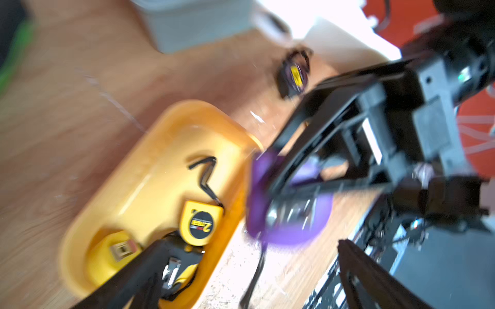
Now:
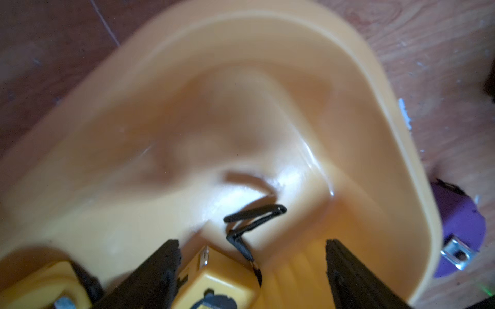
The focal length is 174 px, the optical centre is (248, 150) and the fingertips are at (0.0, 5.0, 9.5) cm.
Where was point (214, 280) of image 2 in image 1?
[194, 204]
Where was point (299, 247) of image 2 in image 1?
[241, 188]
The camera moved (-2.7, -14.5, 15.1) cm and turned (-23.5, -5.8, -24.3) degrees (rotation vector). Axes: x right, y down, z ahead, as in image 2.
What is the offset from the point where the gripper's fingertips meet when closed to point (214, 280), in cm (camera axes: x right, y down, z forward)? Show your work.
Same point in image 1: (194, 204)
Lens distortion: small
With the camera's turn undone = (194, 204) rotated by (23.5, 5.8, 24.3) degrees = (211, 110)
Shift in y = 110 - 280 = -170 px
Pixels from centre = 110 - 150 = -40 px
Depth = (focal length * move down - pixels from centre * move ahead) / shift = (174 * (-14.5) - (-40) * 15.1) / (-170) = (-2523 - (-604)) / (-170) = -1919 / (-170) = 11.3 cm
Right of the camera ≈ -2.3 cm
Down from the camera ≈ 8.0 cm
From the fingertips = (right, down, depth) - fingertips = (-2.3, 8.0, 11.3) - (0.0, 5.0, 9.5) = (-2.3, 3.0, 1.8) cm
If I closed now, would that point be between the fingertips? no
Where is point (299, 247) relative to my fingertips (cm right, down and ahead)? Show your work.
Same point in image 1: (241, 188)
Lens distortion: small
With the camera's turn undone = (241, 188) rotated by (23.5, 5.8, 24.3) degrees = (258, 115)
Shift in y = 115 - 247 = -132 px
Pixels from centre = 115 - 150 = -35 px
Depth = (focal length * move down - pixels from centre * move ahead) / shift = (174 * (-14.5) - (-35) * 15.1) / (-132) = (-2523 - (-528.5)) / (-132) = -1994.5 / (-132) = 15.1 cm
Right of the camera ≈ 4.4 cm
Down from the camera ≈ 7.9 cm
From the fingertips = (right, down, depth) - fingertips = (4.4, 7.9, 15.1) - (0.0, 5.0, 9.5) = (4.4, 2.9, 5.6) cm
If I closed now, would that point be between the fingertips? no
